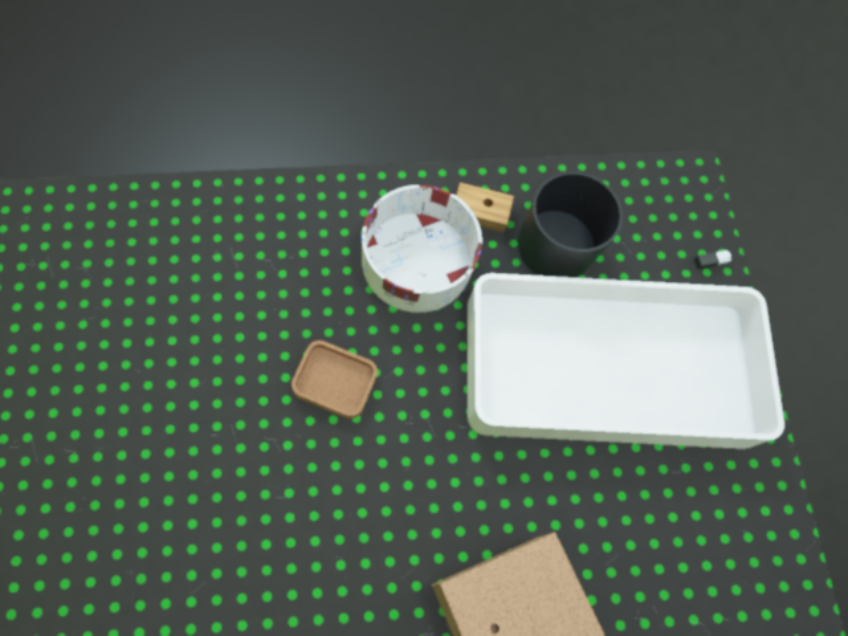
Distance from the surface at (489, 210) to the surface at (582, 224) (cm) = 11
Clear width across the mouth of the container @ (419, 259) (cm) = 12
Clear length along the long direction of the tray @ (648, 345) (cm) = 29
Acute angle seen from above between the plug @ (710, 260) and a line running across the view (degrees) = 14
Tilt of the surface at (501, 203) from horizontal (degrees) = 0
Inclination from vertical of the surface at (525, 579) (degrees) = 90
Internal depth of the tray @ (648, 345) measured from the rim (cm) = 4
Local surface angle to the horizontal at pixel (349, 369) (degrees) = 1
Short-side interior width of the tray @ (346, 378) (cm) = 6
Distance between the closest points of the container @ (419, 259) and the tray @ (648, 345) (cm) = 1
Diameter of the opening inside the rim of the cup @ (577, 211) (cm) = 9
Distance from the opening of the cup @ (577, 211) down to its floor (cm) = 8
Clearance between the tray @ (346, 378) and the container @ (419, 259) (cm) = 7
